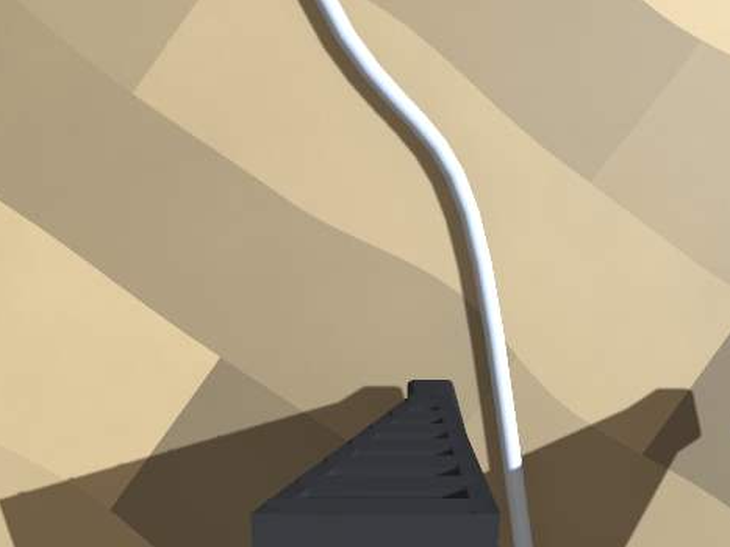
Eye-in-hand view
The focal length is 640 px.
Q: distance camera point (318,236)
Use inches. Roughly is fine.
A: Close to 6 inches.
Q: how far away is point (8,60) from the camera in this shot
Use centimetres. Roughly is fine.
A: I'd say 15 centimetres.
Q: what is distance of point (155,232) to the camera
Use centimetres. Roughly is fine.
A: Roughly 15 centimetres from the viewpoint.
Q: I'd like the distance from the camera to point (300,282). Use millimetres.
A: Close to 154 millimetres.
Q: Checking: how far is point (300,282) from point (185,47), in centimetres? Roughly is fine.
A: Approximately 6 centimetres.
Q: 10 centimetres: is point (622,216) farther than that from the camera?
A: yes
